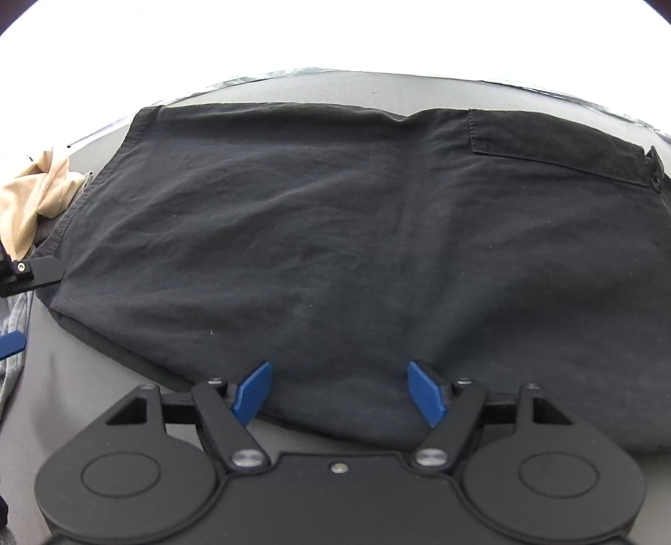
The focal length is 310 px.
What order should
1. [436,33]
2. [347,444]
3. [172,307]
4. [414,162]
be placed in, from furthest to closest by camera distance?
[436,33], [414,162], [172,307], [347,444]

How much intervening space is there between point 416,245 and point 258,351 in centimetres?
10.3

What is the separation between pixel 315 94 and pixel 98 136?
0.391 m

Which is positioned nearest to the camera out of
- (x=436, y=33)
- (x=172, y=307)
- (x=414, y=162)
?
(x=172, y=307)

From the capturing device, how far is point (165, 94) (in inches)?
14.23

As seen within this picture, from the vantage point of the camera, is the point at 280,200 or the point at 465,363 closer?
the point at 465,363

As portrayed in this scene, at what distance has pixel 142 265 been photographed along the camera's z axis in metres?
0.185

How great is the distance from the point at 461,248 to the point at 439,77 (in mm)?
324

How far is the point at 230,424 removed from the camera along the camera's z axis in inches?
2.72

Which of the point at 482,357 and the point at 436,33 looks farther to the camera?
the point at 436,33

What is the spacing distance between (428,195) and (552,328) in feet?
0.359

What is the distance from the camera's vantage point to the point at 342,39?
0.305 metres

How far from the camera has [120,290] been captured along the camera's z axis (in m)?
0.177

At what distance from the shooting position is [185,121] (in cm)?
23.9

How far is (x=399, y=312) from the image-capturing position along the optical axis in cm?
15.7

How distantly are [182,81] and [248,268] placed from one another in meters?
0.399

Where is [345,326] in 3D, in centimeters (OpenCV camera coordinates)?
(0.1, 1.6, 15.5)

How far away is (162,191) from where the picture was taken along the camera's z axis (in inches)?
8.10

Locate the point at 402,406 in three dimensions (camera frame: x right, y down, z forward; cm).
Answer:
(2.5, 4.7, 12.4)

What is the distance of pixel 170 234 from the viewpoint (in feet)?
0.621

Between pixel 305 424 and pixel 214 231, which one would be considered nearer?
pixel 305 424

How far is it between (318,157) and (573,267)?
0.184m

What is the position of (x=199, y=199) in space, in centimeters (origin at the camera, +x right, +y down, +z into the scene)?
(-10.4, -6.7, 20.3)
